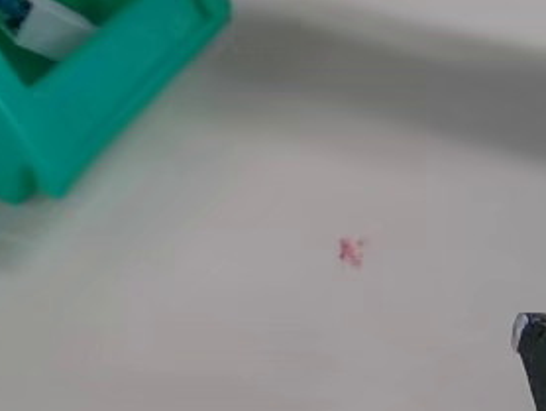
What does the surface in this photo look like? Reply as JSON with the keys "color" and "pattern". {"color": "light grey or off-white", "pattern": "plain"}
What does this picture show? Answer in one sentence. A pale surface with a small reddish mark on it, part of a green plastic container holding something white in the top left corner, and a dark gripper tip at the right edge.
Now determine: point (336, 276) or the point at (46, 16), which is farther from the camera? The farther one is the point at (46, 16).
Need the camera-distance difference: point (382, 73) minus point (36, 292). Approximately 0.106 metres.
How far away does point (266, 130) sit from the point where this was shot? It's roughly 0.290 metres from the lens.
